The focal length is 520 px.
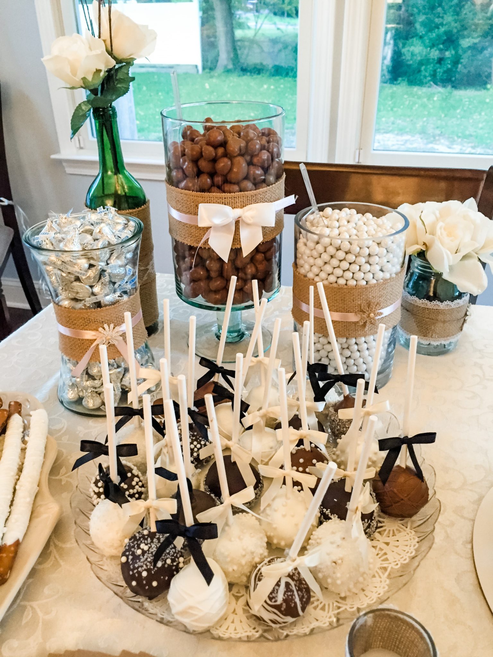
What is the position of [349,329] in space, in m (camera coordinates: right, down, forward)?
(0.15, 0.00, 0.74)

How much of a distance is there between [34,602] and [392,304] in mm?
568

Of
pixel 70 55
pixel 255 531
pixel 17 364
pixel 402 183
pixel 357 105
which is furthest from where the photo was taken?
pixel 357 105

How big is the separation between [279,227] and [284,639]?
1.94ft

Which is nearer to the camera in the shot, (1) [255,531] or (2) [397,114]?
(1) [255,531]

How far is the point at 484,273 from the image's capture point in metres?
0.77

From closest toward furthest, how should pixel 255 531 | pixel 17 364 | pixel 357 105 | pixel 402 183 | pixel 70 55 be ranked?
pixel 255 531, pixel 70 55, pixel 17 364, pixel 402 183, pixel 357 105

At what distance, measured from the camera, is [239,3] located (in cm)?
166

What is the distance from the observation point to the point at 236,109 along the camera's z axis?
96 cm

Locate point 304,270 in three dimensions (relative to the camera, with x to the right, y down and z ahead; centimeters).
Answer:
(8, -8, 76)

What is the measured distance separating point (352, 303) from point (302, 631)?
0.42 meters

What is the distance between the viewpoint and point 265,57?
1.73 metres

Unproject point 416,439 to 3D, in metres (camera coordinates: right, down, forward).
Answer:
(0.17, 0.11, 0.53)

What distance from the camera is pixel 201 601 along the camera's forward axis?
1.41 feet

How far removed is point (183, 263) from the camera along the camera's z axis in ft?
2.79

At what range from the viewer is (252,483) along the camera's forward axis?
539mm

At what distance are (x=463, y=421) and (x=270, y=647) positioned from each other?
1.38 feet

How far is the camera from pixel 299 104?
68.5 inches

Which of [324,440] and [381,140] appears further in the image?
[381,140]

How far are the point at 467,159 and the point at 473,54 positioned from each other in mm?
307

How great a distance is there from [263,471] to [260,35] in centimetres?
161

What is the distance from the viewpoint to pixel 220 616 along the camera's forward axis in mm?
443
